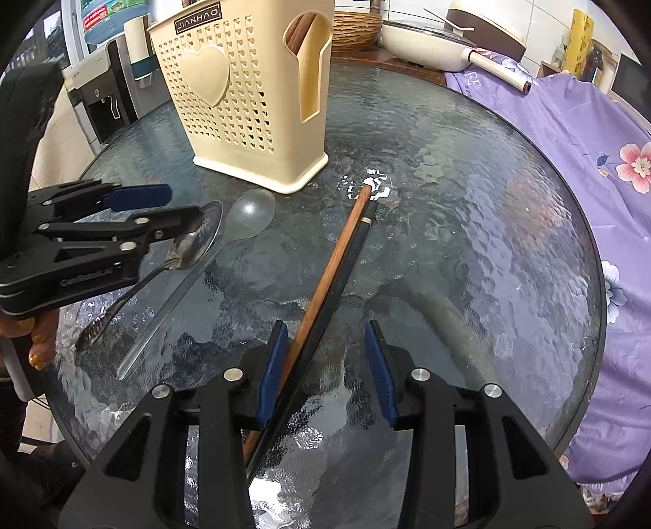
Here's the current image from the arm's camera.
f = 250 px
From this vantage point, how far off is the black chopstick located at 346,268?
14.9 centimeters

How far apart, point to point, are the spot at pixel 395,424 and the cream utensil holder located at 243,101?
18.8 centimeters

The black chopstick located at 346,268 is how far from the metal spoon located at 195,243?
10.6 centimeters

